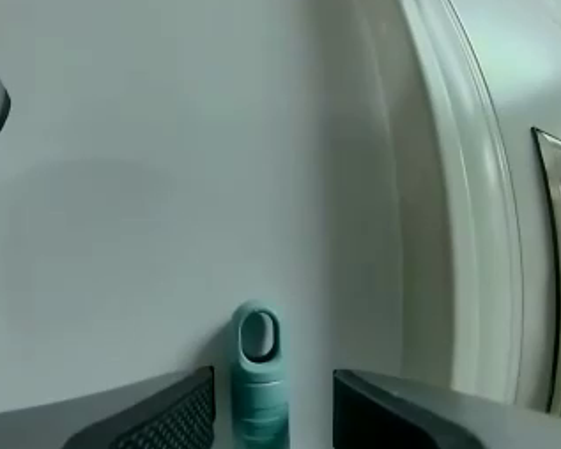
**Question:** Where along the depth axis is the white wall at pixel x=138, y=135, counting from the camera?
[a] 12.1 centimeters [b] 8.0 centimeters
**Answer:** [a] 12.1 centimeters

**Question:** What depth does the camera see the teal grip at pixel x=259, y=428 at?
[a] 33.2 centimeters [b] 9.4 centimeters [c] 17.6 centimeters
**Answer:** [b] 9.4 centimeters

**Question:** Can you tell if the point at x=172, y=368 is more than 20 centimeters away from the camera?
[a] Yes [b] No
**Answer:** [b] No

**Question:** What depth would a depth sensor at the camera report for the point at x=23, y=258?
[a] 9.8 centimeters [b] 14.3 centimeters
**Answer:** [a] 9.8 centimeters

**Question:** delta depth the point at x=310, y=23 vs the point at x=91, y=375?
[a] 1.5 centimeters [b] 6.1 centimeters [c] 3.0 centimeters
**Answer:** [b] 6.1 centimeters

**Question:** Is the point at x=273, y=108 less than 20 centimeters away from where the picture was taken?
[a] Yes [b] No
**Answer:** [a] Yes

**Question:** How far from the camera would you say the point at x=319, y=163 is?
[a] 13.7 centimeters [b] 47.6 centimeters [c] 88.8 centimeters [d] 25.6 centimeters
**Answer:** [a] 13.7 centimeters

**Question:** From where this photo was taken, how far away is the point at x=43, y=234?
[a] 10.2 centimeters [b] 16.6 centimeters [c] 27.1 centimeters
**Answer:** [a] 10.2 centimeters

